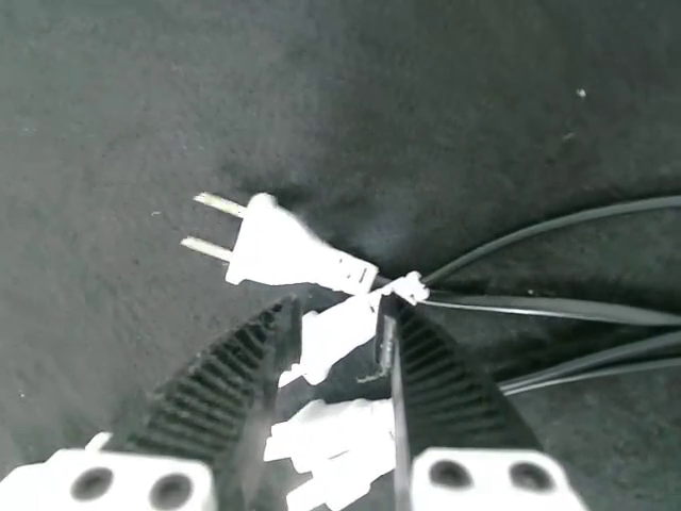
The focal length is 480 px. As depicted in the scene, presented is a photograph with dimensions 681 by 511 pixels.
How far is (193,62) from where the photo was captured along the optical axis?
134 mm

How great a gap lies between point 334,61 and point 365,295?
0.06 meters

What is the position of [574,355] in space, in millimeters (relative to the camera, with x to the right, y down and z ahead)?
(63, 28, 127)

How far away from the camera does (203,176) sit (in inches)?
5.70

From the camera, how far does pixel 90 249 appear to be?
16.9 centimetres

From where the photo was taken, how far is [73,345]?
0.19m

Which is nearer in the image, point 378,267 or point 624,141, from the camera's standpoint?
point 624,141

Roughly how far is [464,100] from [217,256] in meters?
0.09

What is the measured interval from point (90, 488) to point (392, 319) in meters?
0.07

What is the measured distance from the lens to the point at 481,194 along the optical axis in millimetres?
121

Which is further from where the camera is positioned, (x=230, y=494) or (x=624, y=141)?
(x=624, y=141)

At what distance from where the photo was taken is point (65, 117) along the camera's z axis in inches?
6.07

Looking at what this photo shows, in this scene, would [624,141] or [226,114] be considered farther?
[226,114]

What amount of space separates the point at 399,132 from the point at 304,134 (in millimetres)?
26

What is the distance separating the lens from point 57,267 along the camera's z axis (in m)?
0.18

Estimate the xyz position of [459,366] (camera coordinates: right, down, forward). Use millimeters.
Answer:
(27, 25, 103)

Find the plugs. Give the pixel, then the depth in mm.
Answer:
[282, 250], 134 mm

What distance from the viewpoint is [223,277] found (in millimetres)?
155
